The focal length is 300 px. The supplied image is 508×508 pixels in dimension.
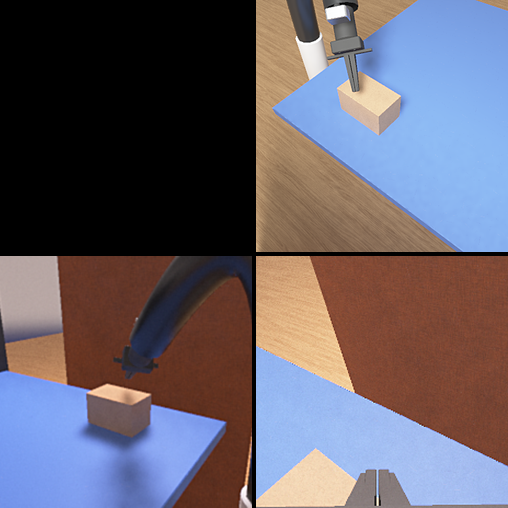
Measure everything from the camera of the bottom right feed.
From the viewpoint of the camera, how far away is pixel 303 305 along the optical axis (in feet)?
7.59

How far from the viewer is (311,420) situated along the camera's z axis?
0.34 metres

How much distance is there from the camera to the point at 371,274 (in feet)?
2.44

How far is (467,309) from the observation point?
2.040ft

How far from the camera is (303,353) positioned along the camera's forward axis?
1.80 meters

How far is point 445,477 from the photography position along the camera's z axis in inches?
10.21
